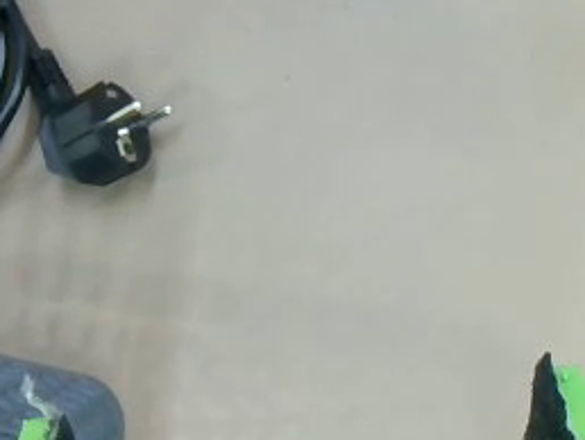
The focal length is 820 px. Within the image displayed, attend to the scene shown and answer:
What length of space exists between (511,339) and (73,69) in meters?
0.211

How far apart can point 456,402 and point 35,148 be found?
0.669 ft

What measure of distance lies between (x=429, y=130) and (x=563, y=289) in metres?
0.083

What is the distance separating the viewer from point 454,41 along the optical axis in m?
0.316

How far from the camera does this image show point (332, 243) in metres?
0.324

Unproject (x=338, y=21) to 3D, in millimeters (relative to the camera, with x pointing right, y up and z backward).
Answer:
(18, 79, -321)

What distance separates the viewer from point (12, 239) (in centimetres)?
34.0

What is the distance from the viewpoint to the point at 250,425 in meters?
0.330

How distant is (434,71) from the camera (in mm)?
317

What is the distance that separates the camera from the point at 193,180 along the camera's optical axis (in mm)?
330

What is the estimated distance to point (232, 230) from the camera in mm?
329

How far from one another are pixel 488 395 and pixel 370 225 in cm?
8.3

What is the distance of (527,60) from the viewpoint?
1.027ft

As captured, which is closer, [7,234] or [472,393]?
[472,393]

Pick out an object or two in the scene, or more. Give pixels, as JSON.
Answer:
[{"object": "plugged cable", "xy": [87, 130]}]

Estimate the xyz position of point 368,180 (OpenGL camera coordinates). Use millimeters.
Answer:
(30, 16, -322)

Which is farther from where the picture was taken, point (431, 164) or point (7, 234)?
point (7, 234)
